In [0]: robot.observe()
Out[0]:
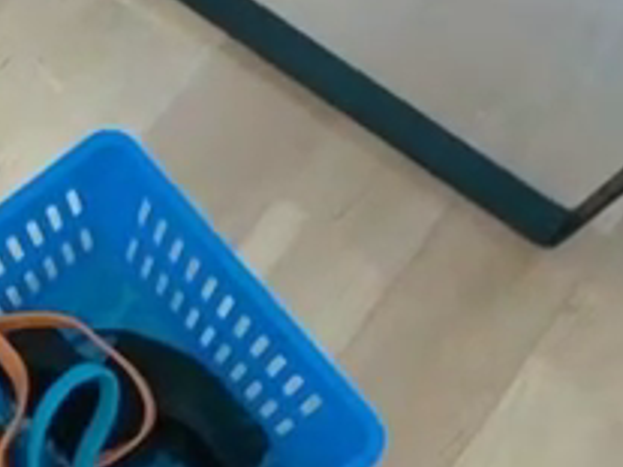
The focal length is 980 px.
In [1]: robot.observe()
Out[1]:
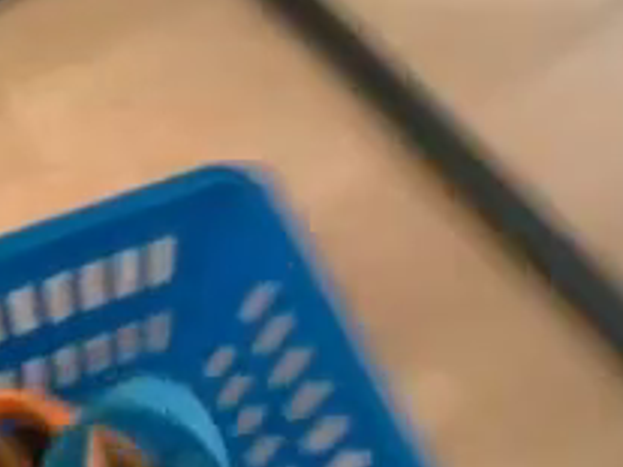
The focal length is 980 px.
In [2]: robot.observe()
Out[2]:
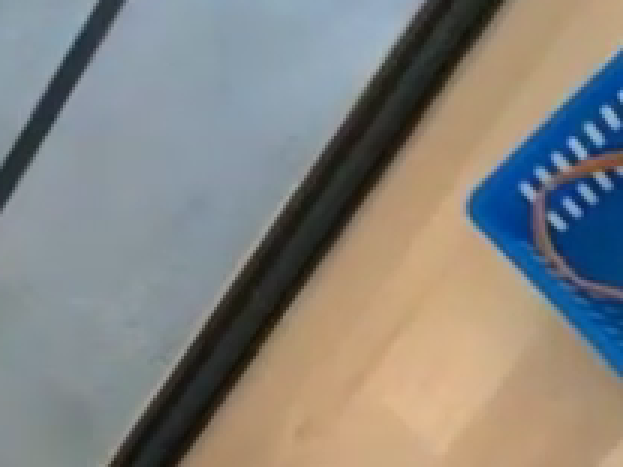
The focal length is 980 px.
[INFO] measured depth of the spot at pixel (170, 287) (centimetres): 156.1
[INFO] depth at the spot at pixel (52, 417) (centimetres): 159.9
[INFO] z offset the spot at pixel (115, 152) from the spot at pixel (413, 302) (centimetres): 130.8
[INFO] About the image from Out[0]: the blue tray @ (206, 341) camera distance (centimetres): 28.7
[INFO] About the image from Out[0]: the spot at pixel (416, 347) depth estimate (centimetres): 31.6
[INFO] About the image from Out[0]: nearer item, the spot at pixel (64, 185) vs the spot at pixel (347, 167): spot at pixel (64, 185)
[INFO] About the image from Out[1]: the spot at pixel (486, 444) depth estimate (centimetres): 22.5
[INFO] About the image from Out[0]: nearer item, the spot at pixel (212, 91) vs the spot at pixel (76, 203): spot at pixel (76, 203)
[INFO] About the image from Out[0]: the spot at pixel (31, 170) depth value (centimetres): 31.3
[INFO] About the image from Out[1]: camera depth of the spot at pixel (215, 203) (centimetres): 17.9
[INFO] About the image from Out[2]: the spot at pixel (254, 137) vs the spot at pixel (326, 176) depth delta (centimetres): 113.7
